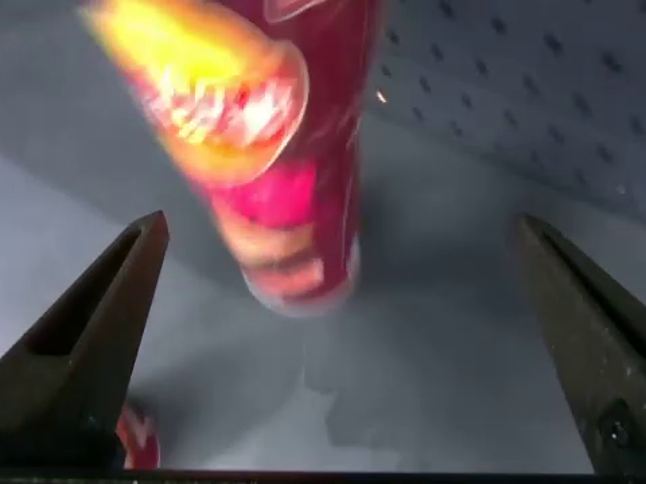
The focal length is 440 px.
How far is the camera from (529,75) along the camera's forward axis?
0.767 ft

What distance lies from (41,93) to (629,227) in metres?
0.41

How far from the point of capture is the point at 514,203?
0.27 m

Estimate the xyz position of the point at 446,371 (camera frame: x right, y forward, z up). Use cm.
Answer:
(6.2, 22.8, -6.6)

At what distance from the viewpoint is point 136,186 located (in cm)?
28.2

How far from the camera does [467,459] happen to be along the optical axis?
0.691 ft

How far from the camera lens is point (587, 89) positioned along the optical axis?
0.23m

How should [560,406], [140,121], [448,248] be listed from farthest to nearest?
1. [140,121]
2. [448,248]
3. [560,406]

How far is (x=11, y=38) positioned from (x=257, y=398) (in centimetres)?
35.3

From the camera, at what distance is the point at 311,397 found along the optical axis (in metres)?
0.22

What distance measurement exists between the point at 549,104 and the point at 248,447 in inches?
9.27

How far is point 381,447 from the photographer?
0.697 ft

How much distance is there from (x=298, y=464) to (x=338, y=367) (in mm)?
50

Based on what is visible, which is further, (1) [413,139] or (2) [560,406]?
(1) [413,139]

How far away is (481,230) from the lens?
0.26m

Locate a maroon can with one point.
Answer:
(276, 148)

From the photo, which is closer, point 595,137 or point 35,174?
point 595,137

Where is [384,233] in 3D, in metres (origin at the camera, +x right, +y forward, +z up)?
(0.036, 0.262, 0.005)
